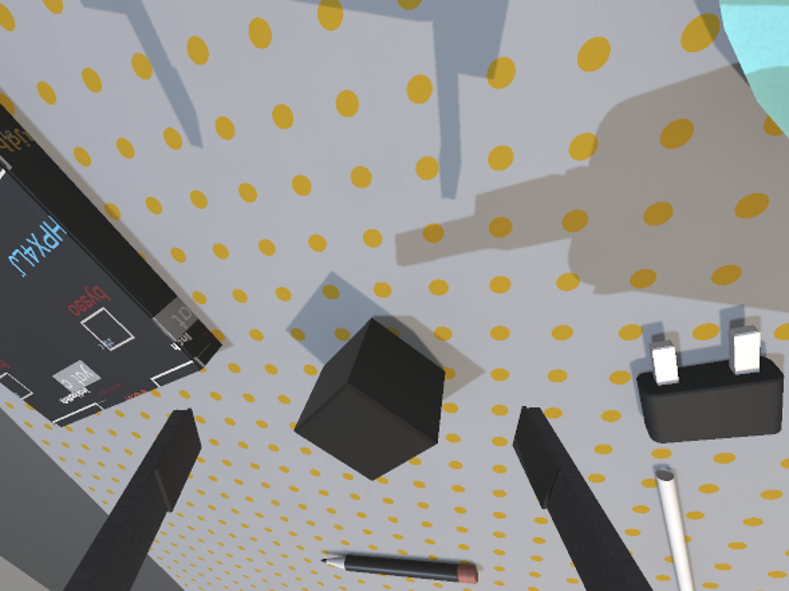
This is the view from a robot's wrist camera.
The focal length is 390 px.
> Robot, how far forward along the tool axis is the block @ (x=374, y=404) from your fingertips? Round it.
around 4 cm
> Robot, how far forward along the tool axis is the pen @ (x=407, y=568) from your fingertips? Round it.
around 10 cm
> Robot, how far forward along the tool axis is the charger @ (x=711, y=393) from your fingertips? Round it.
around 4 cm
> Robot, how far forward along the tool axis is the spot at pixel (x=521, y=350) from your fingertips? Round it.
around 6 cm
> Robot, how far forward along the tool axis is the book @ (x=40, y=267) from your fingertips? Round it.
around 10 cm
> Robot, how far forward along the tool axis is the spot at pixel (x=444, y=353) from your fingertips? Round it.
around 7 cm
